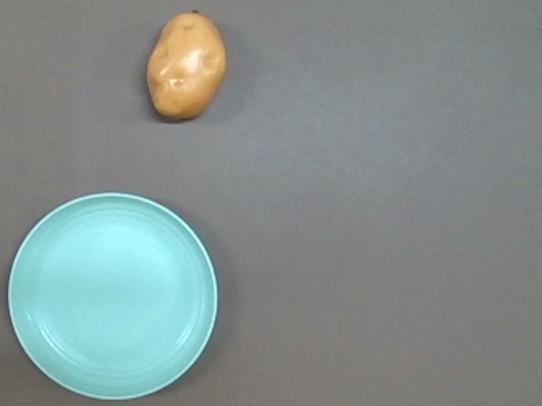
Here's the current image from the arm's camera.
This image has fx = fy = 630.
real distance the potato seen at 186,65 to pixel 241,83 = 7.5 cm.
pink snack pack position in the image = Pink snack pack not found.
